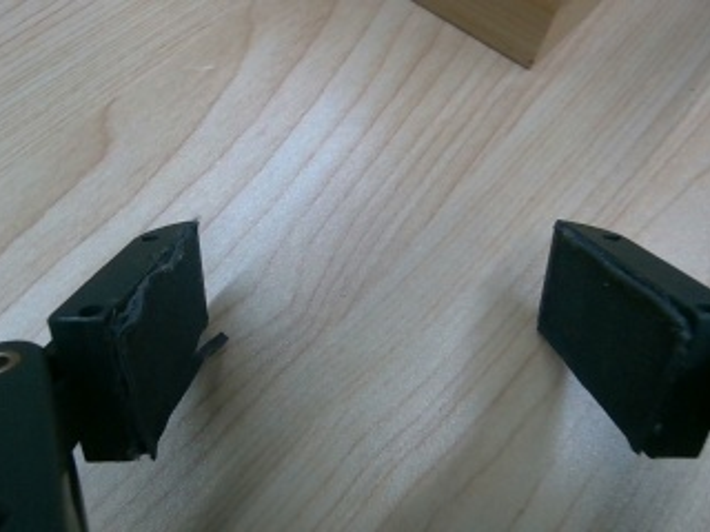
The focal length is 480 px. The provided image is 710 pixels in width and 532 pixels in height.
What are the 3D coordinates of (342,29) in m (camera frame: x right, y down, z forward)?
(-0.004, -0.068, 0.139)

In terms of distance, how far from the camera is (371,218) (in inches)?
4.47

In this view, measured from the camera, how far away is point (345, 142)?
12.2 cm

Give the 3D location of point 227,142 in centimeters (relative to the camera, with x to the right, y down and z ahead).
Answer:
(-3.2, -3.1, 12.1)

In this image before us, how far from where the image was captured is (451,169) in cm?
12.0

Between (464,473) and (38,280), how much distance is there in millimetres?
99

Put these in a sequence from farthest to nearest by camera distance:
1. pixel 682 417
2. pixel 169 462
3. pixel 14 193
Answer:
pixel 14 193
pixel 169 462
pixel 682 417

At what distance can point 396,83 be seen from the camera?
131 millimetres

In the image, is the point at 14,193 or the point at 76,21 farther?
the point at 76,21

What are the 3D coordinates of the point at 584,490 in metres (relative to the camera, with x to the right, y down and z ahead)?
(0.043, 0.042, 0.091)

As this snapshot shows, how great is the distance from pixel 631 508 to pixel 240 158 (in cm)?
11.1

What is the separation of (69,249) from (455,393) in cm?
9.1

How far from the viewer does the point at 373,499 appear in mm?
89

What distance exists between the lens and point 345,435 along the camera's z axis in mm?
94

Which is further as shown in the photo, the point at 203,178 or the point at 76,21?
the point at 76,21

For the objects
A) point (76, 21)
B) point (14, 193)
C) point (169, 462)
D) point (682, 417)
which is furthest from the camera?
point (76, 21)

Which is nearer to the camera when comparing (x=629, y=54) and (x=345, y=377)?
(x=345, y=377)

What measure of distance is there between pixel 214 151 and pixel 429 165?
5.4cm

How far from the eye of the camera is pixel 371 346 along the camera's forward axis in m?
0.10

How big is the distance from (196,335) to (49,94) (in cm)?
9.1

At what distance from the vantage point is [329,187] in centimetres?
11.7

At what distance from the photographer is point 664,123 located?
129mm
